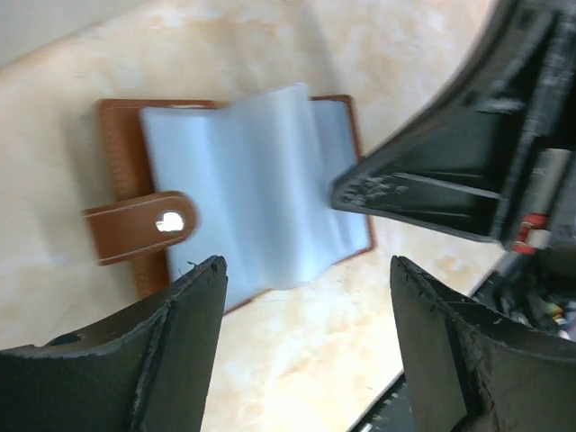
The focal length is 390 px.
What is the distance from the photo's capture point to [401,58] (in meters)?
0.29

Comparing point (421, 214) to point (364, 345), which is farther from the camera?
point (364, 345)

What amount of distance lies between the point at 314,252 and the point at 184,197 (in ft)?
0.24

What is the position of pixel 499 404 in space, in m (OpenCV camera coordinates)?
(0.035, 0.032, 0.063)

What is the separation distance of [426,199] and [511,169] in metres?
0.04

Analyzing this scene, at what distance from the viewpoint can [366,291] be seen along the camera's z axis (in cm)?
26.4

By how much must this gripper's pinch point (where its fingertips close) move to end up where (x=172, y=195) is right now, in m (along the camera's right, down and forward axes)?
(-0.053, -0.027, 0.006)

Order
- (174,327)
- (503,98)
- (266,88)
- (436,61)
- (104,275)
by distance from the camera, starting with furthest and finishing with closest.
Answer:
(436,61), (266,88), (104,275), (503,98), (174,327)

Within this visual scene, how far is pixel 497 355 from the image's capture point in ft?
0.21

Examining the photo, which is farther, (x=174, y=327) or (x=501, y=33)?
(x=501, y=33)

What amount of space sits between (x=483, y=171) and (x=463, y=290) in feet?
0.63

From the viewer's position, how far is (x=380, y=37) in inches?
10.94

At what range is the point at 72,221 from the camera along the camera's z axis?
167 millimetres

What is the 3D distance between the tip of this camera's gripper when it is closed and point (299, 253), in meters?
0.04

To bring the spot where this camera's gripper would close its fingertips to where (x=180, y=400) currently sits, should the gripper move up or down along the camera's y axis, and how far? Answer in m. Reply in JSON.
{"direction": "down", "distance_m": 0.026}

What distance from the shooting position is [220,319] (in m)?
0.14

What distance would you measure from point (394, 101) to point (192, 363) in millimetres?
242

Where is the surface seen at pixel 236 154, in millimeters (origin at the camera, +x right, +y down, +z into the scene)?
(-25, -30, 189)

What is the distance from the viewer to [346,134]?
24.3 centimetres

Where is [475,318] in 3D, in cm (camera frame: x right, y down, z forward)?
(4.2, 2.3, 8.5)

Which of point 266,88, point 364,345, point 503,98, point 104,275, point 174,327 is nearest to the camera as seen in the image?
point 174,327

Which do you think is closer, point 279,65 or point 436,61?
point 279,65

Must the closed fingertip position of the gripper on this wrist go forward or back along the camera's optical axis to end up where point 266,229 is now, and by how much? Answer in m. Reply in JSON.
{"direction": "forward", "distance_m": 0.045}

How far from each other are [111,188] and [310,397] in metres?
0.16

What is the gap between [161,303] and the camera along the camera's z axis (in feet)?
0.32

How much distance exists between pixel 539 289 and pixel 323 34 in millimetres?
336

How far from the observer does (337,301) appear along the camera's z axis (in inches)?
9.81
